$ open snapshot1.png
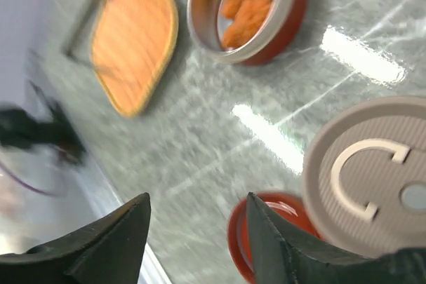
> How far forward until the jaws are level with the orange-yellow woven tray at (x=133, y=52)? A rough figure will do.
I'd say 35 cm.
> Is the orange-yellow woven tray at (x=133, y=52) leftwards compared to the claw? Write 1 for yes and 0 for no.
1
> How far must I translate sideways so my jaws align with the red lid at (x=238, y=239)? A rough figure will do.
Should be 4 cm right.
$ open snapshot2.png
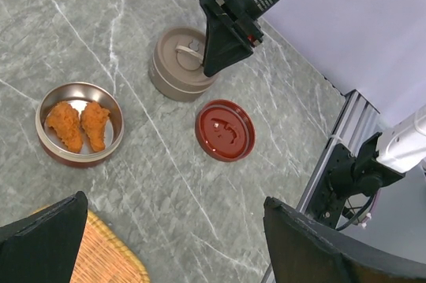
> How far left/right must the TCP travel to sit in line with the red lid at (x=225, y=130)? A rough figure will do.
About 7 cm right.
